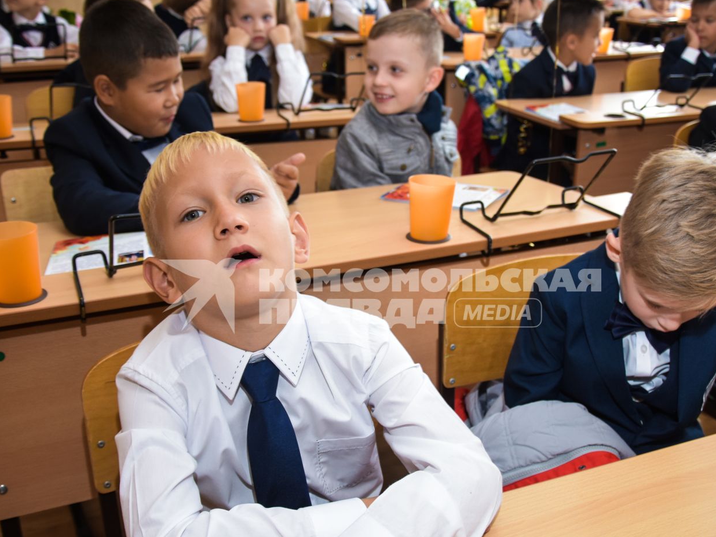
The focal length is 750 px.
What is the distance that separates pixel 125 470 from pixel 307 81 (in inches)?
109

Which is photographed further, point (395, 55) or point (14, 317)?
point (395, 55)

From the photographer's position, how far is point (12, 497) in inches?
57.3

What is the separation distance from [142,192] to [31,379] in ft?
2.01

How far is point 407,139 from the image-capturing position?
2.31 meters

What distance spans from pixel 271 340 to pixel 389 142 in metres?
1.41

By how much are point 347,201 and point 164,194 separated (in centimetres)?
104

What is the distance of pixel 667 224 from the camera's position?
3.66 feet

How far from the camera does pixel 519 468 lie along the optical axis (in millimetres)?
1130

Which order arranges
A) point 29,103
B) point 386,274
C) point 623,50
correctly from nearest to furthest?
point 386,274
point 29,103
point 623,50

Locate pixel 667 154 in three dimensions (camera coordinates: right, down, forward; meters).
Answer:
(0.50, -0.18, 1.20)

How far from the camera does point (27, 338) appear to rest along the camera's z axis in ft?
4.58

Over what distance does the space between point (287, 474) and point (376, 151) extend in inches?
57.8

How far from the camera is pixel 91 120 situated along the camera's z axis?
1.93 m

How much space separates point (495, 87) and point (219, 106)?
1.32 meters

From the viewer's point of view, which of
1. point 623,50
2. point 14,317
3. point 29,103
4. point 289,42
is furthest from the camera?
point 623,50

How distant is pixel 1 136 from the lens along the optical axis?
2607mm

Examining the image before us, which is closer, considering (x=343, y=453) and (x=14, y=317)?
(x=343, y=453)

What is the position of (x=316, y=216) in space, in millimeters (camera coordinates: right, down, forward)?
(-102, -125, 1842)

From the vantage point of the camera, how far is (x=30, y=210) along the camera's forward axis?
201cm

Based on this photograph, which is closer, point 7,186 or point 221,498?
point 221,498

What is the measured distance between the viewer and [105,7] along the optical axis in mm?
1977

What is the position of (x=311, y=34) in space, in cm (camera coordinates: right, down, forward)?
(-36, -182, 591)
